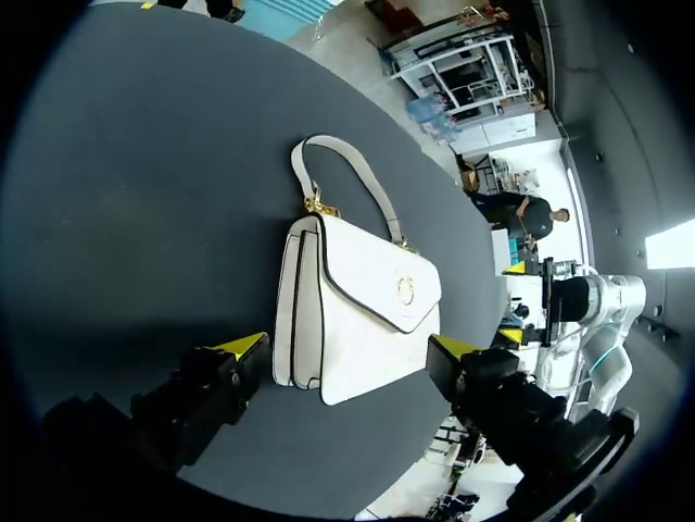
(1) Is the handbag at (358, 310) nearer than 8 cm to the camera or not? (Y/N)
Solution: N
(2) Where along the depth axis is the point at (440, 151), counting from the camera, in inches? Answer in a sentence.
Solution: The estimated depth of the point at (440, 151) from the camera is 141.2 in.
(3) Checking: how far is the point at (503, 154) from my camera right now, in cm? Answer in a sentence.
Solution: Seen from the camera, the point at (503, 154) lies at a depth of 402.3 cm.
